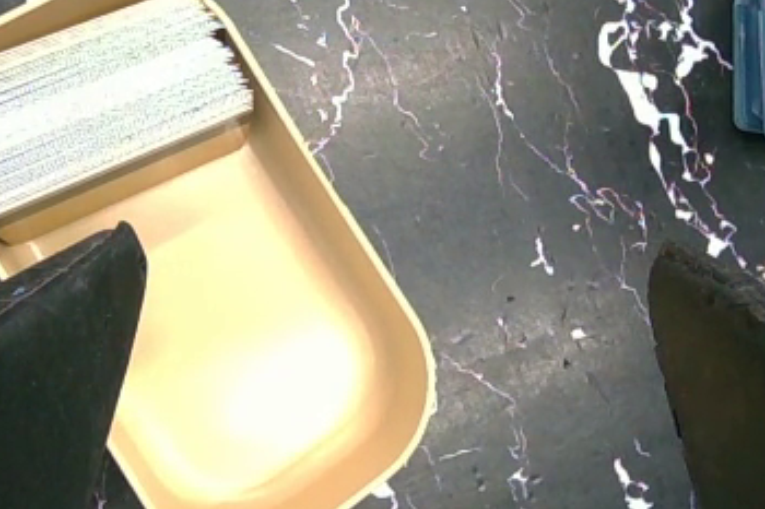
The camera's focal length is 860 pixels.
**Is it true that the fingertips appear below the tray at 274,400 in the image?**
no

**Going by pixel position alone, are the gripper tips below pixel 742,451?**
no

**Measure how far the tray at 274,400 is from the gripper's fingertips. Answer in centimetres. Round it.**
18 cm

